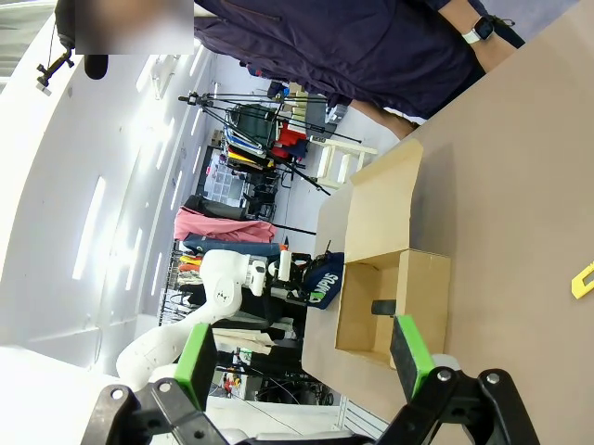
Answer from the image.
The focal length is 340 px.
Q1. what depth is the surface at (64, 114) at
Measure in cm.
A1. 205.3 cm.

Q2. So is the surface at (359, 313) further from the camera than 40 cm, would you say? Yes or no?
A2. Yes.

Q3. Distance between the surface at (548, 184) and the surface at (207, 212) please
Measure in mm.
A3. 2140 mm.

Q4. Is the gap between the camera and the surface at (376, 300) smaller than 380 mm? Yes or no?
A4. No.

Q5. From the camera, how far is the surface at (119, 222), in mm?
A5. 4080 mm.

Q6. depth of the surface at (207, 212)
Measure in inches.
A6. 88.9 in.

